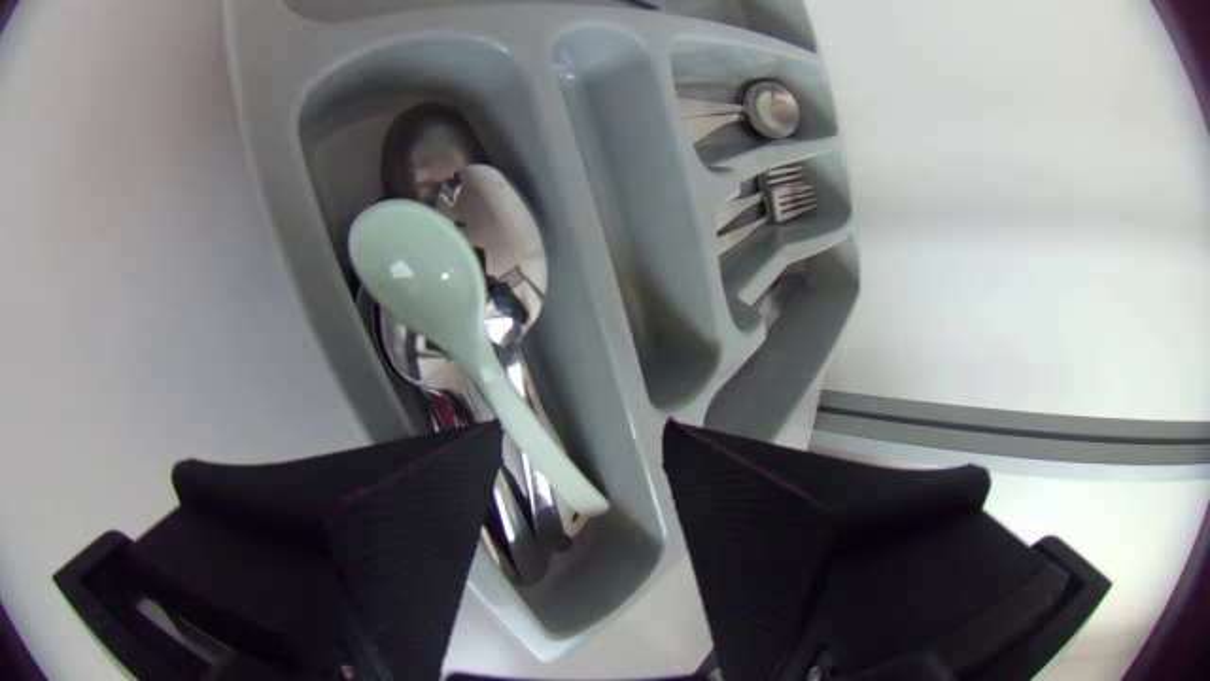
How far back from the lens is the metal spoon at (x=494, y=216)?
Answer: 0.10 m
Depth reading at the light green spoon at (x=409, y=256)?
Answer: 0.09 m
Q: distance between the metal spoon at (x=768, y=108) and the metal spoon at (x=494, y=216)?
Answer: 0.24 m
